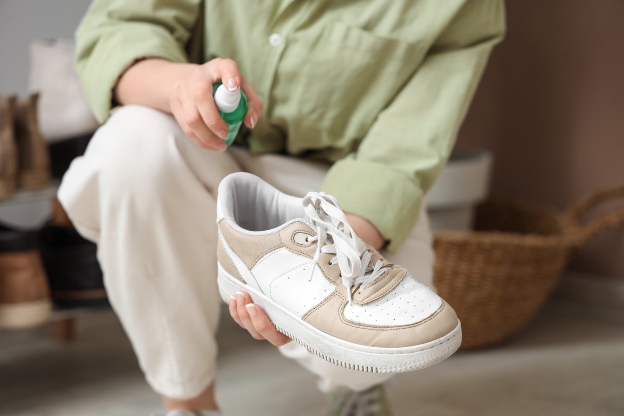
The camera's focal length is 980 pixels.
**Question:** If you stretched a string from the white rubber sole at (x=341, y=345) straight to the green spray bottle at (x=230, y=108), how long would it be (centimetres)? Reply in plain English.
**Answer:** The straight-line distance between the white rubber sole at (x=341, y=345) and the green spray bottle at (x=230, y=108) is 25 centimetres.

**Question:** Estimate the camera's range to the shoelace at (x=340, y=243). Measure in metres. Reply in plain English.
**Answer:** The distance from the camera to the shoelace at (x=340, y=243) is 0.91 metres.

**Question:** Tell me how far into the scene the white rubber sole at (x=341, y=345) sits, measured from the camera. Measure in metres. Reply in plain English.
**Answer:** The camera is separated from the white rubber sole at (x=341, y=345) by 0.91 metres.

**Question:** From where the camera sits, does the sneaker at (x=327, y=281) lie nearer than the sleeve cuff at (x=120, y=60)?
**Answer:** Yes

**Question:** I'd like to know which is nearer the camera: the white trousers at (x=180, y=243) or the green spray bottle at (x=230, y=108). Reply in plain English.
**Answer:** Of the white trousers at (x=180, y=243) and the green spray bottle at (x=230, y=108), the lower depth value goes to the green spray bottle.

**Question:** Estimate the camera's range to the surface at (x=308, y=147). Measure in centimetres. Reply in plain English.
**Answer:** Measured from the camera, the surface at (x=308, y=147) is 124 centimetres away.

